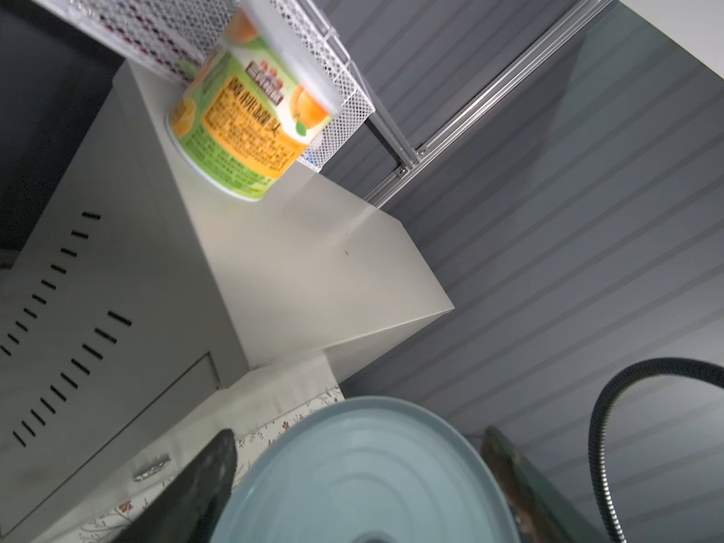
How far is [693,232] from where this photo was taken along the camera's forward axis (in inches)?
21.37

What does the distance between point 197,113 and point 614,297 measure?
0.718 m

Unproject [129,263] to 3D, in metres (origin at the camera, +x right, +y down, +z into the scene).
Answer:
(-0.140, -0.004, 0.181)

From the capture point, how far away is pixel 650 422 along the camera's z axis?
553mm

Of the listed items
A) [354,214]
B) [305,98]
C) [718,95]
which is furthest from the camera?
[718,95]

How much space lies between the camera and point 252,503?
0.275ft

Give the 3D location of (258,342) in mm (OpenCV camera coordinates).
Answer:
(-50, 32, 146)

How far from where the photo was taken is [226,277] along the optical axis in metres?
0.153

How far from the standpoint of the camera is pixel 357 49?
0.438 metres

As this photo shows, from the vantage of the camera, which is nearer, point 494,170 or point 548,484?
point 548,484

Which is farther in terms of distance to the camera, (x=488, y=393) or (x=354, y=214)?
(x=488, y=393)

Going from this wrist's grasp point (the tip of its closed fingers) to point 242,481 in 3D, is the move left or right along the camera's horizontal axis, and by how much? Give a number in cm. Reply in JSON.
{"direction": "left", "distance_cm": 3.2}

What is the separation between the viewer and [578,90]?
2.061 feet

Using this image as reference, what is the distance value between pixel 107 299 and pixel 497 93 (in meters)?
0.777

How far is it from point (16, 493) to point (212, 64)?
1.135 feet

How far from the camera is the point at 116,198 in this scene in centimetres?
19.2

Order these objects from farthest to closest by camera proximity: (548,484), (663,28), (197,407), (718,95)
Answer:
1. (663,28)
2. (718,95)
3. (197,407)
4. (548,484)

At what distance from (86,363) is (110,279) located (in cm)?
5.7

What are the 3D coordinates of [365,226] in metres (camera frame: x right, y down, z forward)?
(0.005, -0.059, 0.426)

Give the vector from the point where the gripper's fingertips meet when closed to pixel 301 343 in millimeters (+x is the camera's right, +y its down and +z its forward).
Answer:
(-32, -13, 78)

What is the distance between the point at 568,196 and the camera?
62.7 centimetres

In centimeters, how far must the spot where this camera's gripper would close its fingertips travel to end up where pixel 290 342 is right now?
8.0

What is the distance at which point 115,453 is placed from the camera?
0.179 meters

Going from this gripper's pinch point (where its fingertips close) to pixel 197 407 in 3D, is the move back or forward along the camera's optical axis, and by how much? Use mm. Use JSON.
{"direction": "forward", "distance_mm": 54}

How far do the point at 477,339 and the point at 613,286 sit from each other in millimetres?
268

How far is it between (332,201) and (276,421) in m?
0.402

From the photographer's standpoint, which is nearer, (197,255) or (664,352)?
(197,255)
